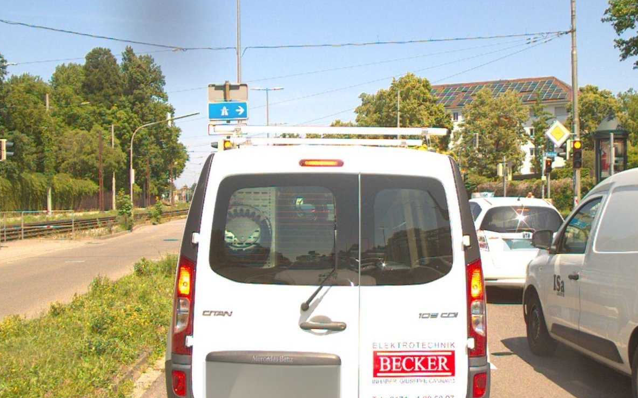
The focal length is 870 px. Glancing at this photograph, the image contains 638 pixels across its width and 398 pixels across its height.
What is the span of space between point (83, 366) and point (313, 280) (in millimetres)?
3067

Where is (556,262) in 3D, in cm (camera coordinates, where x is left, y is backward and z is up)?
(-224, -823, -57)

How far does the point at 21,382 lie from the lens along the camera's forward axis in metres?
5.30

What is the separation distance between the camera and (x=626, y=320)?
648 cm

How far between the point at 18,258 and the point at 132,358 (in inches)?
684

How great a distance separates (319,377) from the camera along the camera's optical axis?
4276 millimetres

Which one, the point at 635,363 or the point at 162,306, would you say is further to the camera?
the point at 162,306

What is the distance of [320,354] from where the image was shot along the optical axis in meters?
4.37

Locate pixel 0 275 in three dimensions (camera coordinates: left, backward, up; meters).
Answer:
(6.60, -18.09, -1.51)

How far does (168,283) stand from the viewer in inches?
501

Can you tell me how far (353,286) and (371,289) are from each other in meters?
0.10

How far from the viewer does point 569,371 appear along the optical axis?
776 centimetres

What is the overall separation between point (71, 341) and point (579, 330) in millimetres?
4456

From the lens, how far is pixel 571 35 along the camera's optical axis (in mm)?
40579

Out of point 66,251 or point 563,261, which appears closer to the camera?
point 563,261

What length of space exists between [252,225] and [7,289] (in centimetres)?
1142

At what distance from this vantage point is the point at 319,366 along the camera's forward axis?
4388 mm

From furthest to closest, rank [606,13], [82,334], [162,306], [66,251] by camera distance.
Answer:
[606,13] > [66,251] > [162,306] > [82,334]

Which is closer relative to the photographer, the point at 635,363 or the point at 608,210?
the point at 635,363

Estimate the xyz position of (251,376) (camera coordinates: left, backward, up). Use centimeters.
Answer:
(33, -425, -83)

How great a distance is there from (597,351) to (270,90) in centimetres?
5415

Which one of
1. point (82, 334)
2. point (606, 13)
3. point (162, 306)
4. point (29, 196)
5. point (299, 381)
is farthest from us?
point (29, 196)

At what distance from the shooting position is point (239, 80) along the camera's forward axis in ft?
93.8
